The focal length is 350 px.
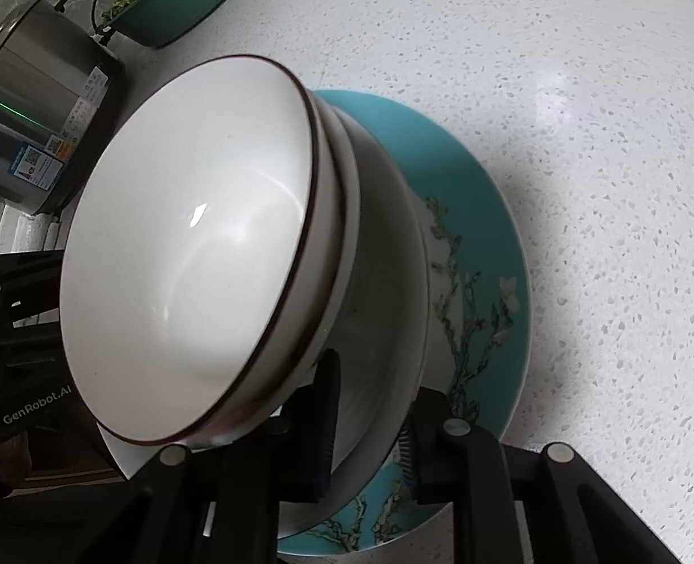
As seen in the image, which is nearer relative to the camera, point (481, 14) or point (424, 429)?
point (424, 429)

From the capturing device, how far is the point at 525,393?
13.2cm

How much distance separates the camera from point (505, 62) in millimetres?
166

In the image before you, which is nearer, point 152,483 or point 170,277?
point 152,483

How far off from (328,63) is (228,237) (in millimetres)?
161

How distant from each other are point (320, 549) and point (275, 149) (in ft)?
0.482

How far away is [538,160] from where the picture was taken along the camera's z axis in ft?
0.490

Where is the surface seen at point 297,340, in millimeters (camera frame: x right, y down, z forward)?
(-11, 13, 76)

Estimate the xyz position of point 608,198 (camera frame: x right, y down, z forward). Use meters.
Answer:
(0.130, -0.041, 0.133)

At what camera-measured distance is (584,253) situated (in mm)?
134

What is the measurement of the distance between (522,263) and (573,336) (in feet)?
0.204

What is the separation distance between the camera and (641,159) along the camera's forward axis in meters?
0.128

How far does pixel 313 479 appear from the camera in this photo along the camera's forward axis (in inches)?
2.58

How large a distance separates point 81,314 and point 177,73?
1.031ft

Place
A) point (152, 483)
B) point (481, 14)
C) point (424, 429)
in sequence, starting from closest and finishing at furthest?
1. point (152, 483)
2. point (424, 429)
3. point (481, 14)

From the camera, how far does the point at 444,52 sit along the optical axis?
182 millimetres

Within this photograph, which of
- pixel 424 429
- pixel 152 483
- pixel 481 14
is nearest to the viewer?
pixel 152 483

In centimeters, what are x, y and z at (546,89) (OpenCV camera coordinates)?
(11.5, -11.2, 15.4)

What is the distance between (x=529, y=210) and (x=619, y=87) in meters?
0.114

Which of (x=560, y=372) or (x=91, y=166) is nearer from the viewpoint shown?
(x=560, y=372)

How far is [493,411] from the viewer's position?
0.098 m

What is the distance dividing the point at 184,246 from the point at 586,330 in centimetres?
18.1

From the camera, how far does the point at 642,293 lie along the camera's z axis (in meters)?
0.119
